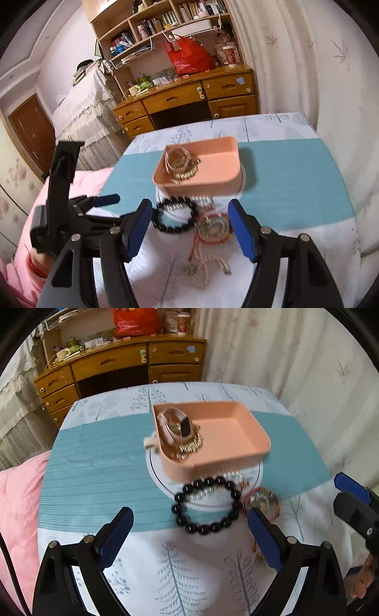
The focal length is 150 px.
<question>Is the camera more than 400mm away from the wooden desk at (189, 99)? True or false?</question>
<answer>true</answer>
<question>If you measured from the camera, would the red-corded pendant at (212, 227) or pixel (243, 63) be closer?</question>
<answer>The closer one is the red-corded pendant at (212, 227).</answer>
<question>Work out how far the red-corded pendant at (212, 227) is from the wooden desk at (189, 99).</question>
<answer>It comes to 940mm.</answer>
<question>Say the depth of pixel (180, 120).</question>
<answer>I'd say 1497mm.</answer>
<question>Tell me: pixel (221, 43) or pixel (122, 232), which is nearer the camera?</question>
<answer>Pixel (122, 232) sits closer.</answer>
<question>Tell me how far it is between pixel (125, 96) and pixel (105, 92).</question>
<answer>Just about 235mm.</answer>
